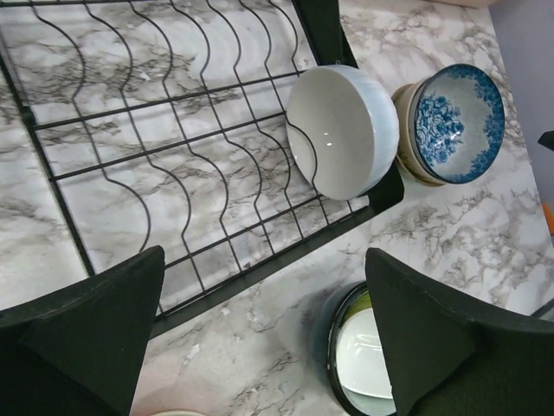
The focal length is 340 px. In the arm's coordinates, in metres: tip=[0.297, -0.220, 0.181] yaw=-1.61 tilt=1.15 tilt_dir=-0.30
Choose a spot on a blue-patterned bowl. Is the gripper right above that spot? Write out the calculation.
Blue-patterned bowl: pixel (456, 138)
Spot straight below the gripper: (177, 269)
Offset right in the picture: about 0.290 m
Offset up in the picture: about 0.151 m
Picture right, in the arm's axes = (cos(yaw), sin(yaw)) = (cos(-1.61), sin(-1.61)) = (-0.039, -0.999)
Picture up, in the arm's axes = (-sin(yaw), cos(yaw)) = (0.999, -0.039)
Move = offset right * picture right + offset up * picture up = 0.290 * (-0.039, -0.999) + 0.151 * (0.999, -0.039) = (0.140, -0.296) m
Target = tip + move = (0.297, -0.220) + (0.140, -0.296) = (0.437, -0.516) m
Distance to move = sqrt(0.140^2 + (-0.296)^2) = 0.327 m
Lined up (within 0.02 m)? 0.327 >= 0.02, so no
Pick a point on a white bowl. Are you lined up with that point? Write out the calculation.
White bowl: pixel (339, 107)
Spot straight below the gripper: (177, 269)
Offset right in the picture: about 0.100 m
Offset up in the picture: about 0.128 m
Picture right, in the arm's axes = (cos(yaw), sin(yaw)) = (cos(-1.61), sin(-1.61)) = (-0.039, -0.999)
Picture up, in the arm's axes = (-sin(yaw), cos(yaw)) = (0.999, -0.039)
Move = offset right * picture right + offset up * picture up = 0.100 * (-0.039, -0.999) + 0.128 * (0.999, -0.039) = (0.124, -0.105) m
Target = tip + move = (0.297, -0.220) + (0.124, -0.105) = (0.421, -0.325) m
Distance to move = sqrt(0.124^2 + (-0.105)^2) = 0.162 m
Lined up (within 0.02 m)? 0.162 >= 0.02, so no
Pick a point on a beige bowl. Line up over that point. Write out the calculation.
Beige bowl: pixel (402, 99)
Spot straight below the gripper: (177, 269)
Offset right in the picture: about 0.198 m
Offset up in the picture: about 0.173 m
Picture right, in the arm's axes = (cos(yaw), sin(yaw)) = (cos(-1.61), sin(-1.61)) = (-0.039, -0.999)
Picture up, in the arm's axes = (-sin(yaw), cos(yaw)) = (0.999, -0.039)
Move = offset right * picture right + offset up * picture up = 0.198 * (-0.039, -0.999) + 0.173 * (0.999, -0.039) = (0.165, -0.205) m
Target = tip + move = (0.297, -0.220) + (0.165, -0.205) = (0.462, -0.425) m
Distance to move = sqrt(0.165^2 + (-0.205)^2) = 0.263 m
Lined up before the move (within 0.02 m)? 0.263 >= 0.02, so no
